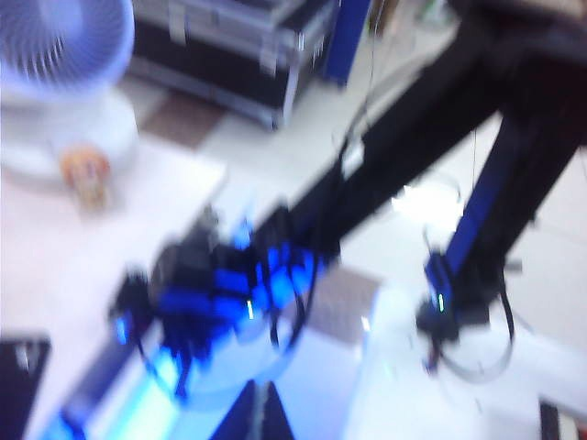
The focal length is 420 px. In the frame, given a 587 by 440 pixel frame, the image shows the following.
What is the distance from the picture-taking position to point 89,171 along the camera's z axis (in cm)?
53.1

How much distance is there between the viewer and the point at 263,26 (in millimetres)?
1568

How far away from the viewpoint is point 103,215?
58.5 cm

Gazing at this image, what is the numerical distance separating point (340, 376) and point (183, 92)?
1.515m

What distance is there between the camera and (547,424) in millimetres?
447

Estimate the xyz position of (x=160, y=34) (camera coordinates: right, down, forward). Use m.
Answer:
(-0.592, -0.788, 1.766)

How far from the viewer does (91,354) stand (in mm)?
464

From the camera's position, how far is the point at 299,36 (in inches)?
62.76

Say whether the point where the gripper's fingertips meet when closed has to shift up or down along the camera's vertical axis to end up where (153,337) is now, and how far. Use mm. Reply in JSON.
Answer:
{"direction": "down", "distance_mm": 89}

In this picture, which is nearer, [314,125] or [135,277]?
[135,277]

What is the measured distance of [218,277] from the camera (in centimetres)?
36.2

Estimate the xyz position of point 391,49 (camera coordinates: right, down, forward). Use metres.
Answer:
(0.579, -1.105, 2.699)

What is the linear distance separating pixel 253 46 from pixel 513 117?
1.542 m

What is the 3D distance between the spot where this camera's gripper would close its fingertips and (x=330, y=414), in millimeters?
1191

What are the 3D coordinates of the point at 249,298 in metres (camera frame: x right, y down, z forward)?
(-0.047, 0.071, 0.380)

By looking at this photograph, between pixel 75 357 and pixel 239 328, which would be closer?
pixel 239 328

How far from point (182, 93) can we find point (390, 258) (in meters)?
1.271

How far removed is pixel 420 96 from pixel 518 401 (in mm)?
423

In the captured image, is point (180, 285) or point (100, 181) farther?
point (100, 181)

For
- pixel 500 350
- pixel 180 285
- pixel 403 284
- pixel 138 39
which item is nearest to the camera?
pixel 180 285

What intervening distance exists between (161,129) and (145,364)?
1542 millimetres

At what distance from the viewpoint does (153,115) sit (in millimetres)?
1878

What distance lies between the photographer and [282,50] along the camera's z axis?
1.605m

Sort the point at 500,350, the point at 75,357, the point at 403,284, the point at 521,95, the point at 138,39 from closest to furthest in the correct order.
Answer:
the point at 521,95 < the point at 75,357 < the point at 500,350 < the point at 403,284 < the point at 138,39

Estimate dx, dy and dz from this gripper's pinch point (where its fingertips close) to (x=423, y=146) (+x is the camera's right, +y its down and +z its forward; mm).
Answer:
(92, -89, 188)

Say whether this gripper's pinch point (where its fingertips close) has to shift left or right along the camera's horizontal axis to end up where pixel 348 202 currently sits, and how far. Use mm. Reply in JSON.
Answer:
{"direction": "right", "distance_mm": 45}

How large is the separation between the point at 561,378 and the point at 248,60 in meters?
1.536
